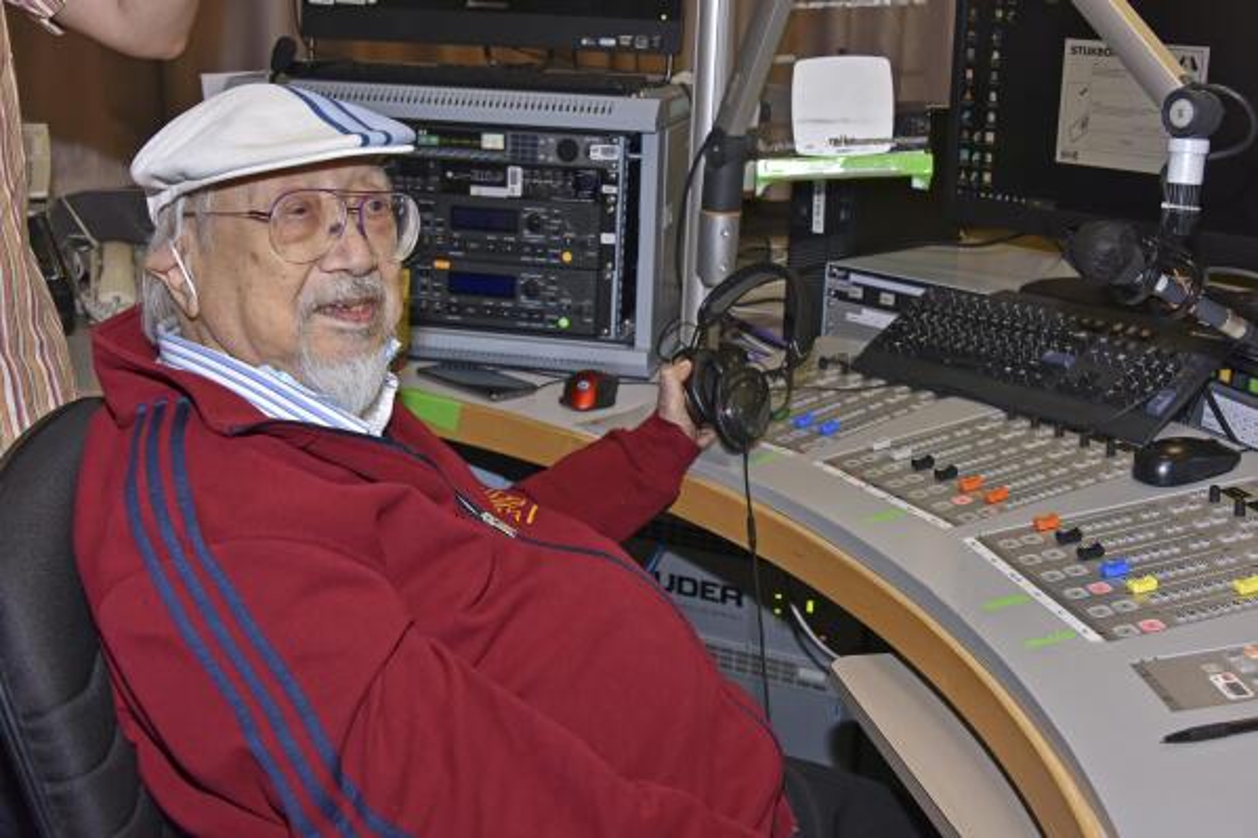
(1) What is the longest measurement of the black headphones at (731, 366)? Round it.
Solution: 18 cm
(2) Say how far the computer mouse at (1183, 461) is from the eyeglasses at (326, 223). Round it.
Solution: 84 cm
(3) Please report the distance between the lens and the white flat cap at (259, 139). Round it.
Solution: 194 cm
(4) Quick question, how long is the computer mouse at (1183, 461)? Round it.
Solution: 10 cm
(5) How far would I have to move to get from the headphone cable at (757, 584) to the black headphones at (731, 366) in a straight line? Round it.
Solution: 22 cm
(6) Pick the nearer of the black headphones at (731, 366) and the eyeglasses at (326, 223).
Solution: The eyeglasses
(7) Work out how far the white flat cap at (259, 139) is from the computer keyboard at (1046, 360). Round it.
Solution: 92 cm
